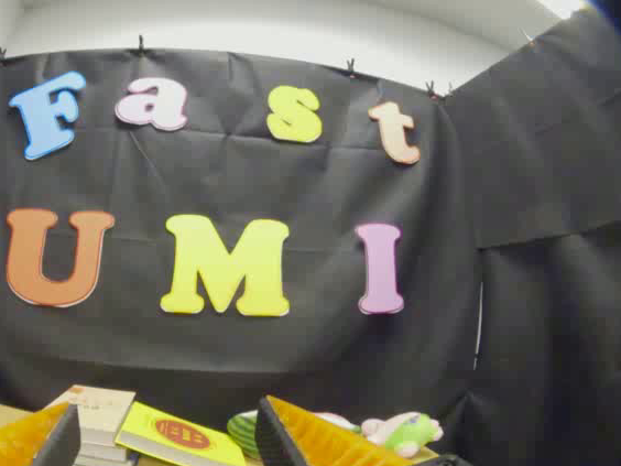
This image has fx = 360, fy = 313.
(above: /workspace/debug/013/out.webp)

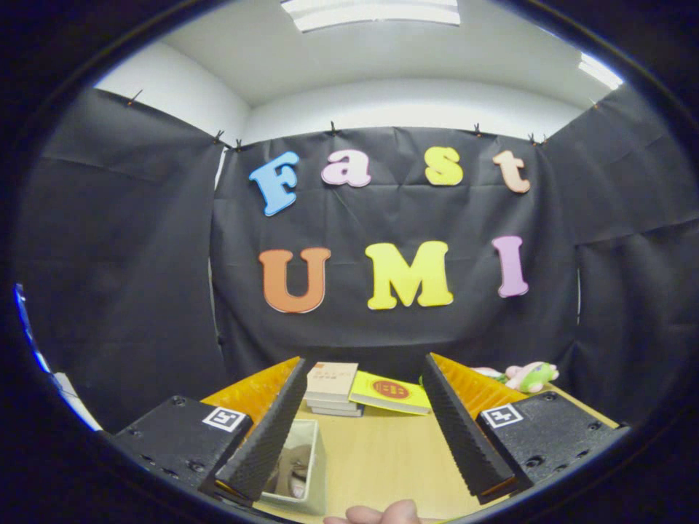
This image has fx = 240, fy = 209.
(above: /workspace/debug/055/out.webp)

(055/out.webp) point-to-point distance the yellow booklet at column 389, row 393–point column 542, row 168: 141 centimetres
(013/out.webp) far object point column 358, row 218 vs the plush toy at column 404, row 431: Point column 358, row 218
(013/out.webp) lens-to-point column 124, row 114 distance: 99 centimetres
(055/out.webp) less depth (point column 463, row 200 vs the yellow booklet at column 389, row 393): The yellow booklet at column 389, row 393
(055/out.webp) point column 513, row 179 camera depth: 90 centimetres
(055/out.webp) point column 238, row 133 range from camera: 162 centimetres
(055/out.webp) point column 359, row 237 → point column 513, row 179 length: 84 centimetres
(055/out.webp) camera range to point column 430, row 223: 97 centimetres
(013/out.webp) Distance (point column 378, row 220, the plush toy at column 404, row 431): 70 centimetres
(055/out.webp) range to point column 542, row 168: 87 centimetres
